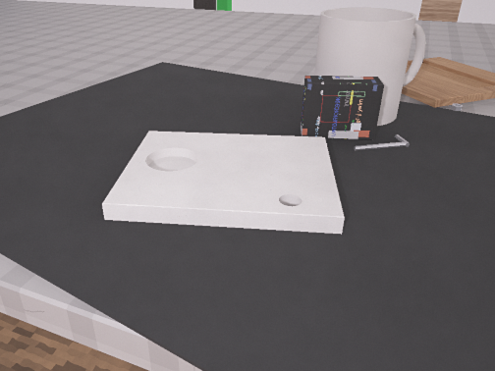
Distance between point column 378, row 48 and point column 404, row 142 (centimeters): 8.8 centimetres
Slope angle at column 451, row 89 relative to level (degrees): 0°
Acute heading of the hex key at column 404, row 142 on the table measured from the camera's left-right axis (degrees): 13°
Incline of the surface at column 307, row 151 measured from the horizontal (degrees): 0°
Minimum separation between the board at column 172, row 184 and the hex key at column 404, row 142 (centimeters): 2.7 centimetres
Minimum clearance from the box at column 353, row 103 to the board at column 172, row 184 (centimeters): 2.6 centimetres
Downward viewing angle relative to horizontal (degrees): 30°
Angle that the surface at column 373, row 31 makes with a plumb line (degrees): 0°
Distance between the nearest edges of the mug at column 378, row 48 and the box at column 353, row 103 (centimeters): 0.8 centimetres
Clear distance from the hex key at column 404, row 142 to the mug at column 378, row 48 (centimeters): 3.1 centimetres
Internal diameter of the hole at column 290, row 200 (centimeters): 1.5 centimetres
